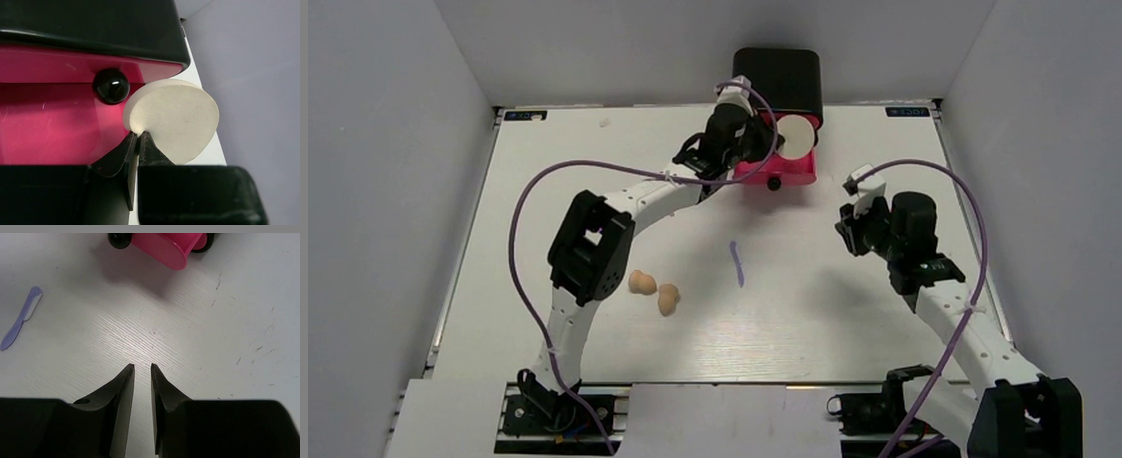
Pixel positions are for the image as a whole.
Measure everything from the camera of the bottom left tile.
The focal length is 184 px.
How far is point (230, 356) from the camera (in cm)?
29.4
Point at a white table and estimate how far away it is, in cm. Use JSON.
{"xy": [225, 326], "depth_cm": 30.3}
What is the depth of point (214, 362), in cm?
28.9
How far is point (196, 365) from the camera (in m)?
0.285
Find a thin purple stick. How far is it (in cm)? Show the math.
Pixel: (21, 317)
Opposite edges: (4, 349), (39, 287)
Apparent size = √((39 - 4)² + (349 - 287)²) = 71 px
Real size ≈ 10.4 cm
Depth = focal length × real size / apparent size = 184 × 10.4 / 71 = 27.0 cm
